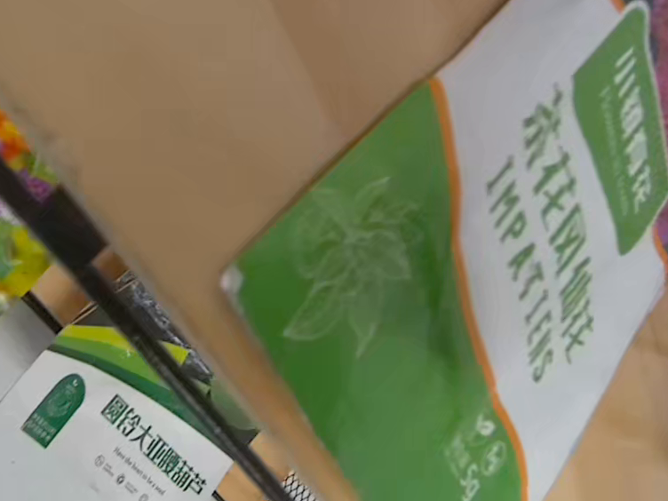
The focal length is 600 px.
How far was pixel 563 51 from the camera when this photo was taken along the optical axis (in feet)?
0.40

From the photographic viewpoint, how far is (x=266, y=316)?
84 mm

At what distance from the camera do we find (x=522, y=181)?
120mm

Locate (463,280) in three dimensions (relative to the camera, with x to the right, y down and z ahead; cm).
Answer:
(2.2, 0.5, 11.1)

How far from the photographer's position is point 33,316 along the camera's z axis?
0.22 meters

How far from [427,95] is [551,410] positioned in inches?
3.22

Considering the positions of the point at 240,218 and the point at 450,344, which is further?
the point at 450,344

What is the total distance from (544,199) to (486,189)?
0.068 feet

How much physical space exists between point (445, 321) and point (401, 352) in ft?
0.04

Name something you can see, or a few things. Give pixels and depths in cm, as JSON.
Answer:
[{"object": "green bag", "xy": [464, 328], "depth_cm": 11.5}]

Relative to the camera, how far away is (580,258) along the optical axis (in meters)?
0.14

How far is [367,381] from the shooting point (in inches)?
3.95

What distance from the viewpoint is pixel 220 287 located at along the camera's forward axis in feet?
0.25

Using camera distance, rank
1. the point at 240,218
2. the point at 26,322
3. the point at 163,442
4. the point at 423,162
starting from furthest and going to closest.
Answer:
1. the point at 163,442
2. the point at 26,322
3. the point at 423,162
4. the point at 240,218

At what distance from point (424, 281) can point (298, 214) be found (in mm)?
30

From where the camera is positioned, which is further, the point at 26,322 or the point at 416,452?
the point at 26,322

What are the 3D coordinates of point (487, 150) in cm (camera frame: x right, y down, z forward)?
(2.6, -1.7, 11.0)

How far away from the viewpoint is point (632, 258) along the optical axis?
162mm
